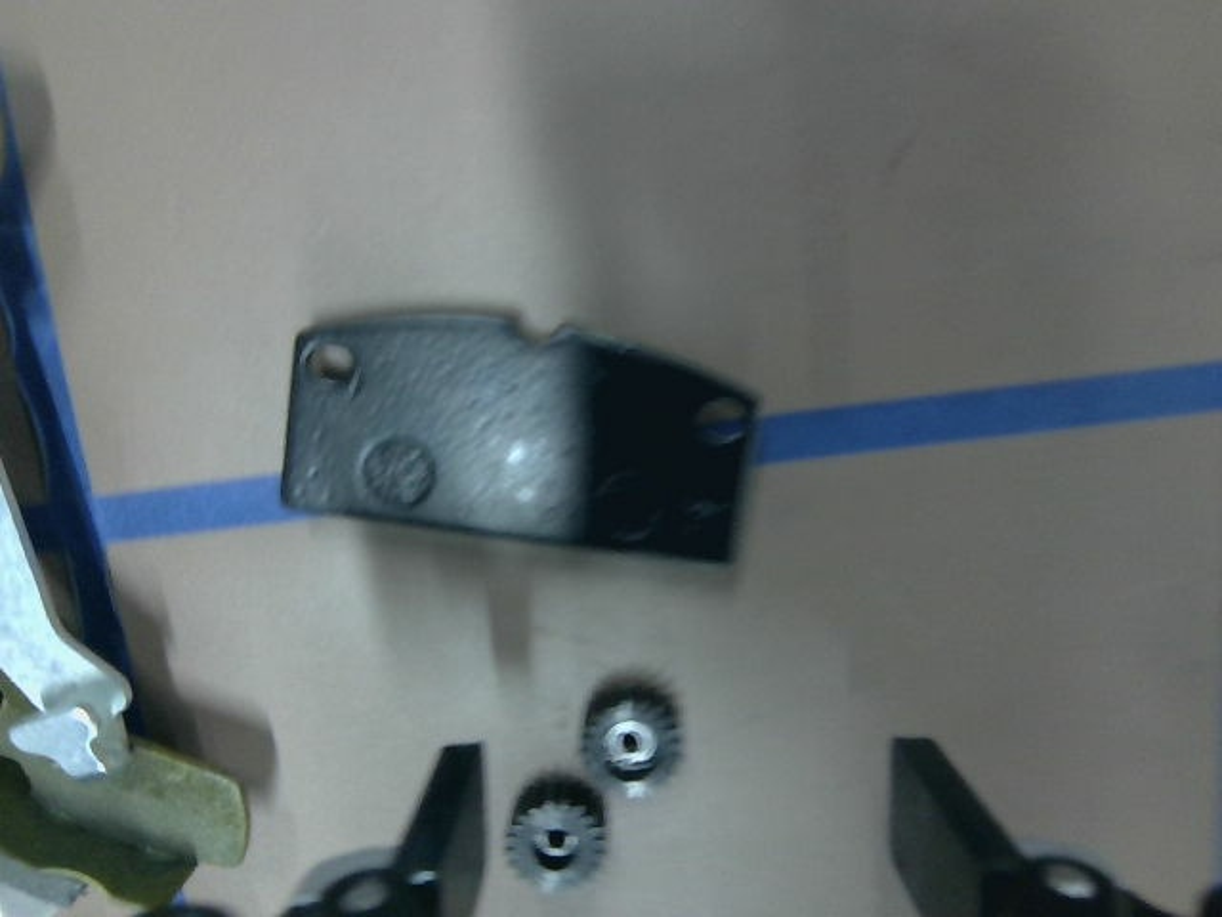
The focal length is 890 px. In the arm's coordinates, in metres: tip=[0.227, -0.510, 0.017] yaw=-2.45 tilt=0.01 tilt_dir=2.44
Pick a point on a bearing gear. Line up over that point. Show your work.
Bearing gear: at (629, 730)
Going straight down, the gripper lands at: (675, 716)
Gap right in the image ≈ -0.010 m
Gap up in the image ≈ -0.002 m
Image right, in the arm's axes = (cos(yaw), sin(yaw)) = (cos(-2.45), sin(-2.45)) = (-0.770, -0.638)
Image up, in the arm's axes = (-sin(yaw), cos(yaw)) = (0.638, -0.770)
Move = gap right · image right + gap up · image up = -0.010 · (-0.770, -0.638) + (-0.002) · (0.638, -0.770) = (0.006, 0.008) m
New position = tip + move = (0.227, -0.510) + (0.006, 0.008) = (0.233, -0.502) m
Distance to move = √(0.006² + 0.008²) = 0.010 m
Lined up to begin with (within 0.02 m)? 0.010 < 0.02, so yes
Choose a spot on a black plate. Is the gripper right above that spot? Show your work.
Black plate: at (518, 436)
Going straight down, the gripper lands at: (675, 716)
Gap right in the image ≈ -0.029 m
Gap up in the image ≈ 0.062 m
Image right, in the arm's axes = (cos(yaw), sin(yaw)) = (cos(-2.45), sin(-2.45)) = (-0.770, -0.638)
Image up, in the arm's axes = (-sin(yaw), cos(yaw)) = (0.638, -0.770)
Move = gap right · image right + gap up · image up = -0.029 · (-0.770, -0.638) + 0.062 · (0.638, -0.770) = (0.062, -0.029) m
New position = tip + move = (0.227, -0.510) + (0.062, -0.029) = (0.289, -0.539) m
Distance to move = √(0.062² + (-0.029)²) = 0.068 m
Lined up (within 0.02 m)? 0.068 ≥ 0.02, so no
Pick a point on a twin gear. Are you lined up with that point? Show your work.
Twin gear: at (556, 833)
Going straight down, the gripper lands at: (675, 716)
Gap right in the image ≈ -0.026 m
Gap up in the image ≈ -0.025 m
Image right, in the arm's axes = (cos(yaw), sin(yaw)) = (cos(-2.45), sin(-2.45)) = (-0.770, -0.638)
Image up, in the arm's axes = (-sin(yaw), cos(yaw)) = (0.638, -0.770)
Move = gap right · image right + gap up · image up = -0.026 · (-0.770, -0.638) + (-0.025) · (0.638, -0.770) = (0.004, 0.036) m
New position = tip + move = (0.227, -0.510) + (0.004, 0.036) = (0.231, -0.474) m
Distance to move = √(0.004² + 0.036²) = 0.036 m
Lined up (within 0.02 m)? 0.036 ≥ 0.02, so no
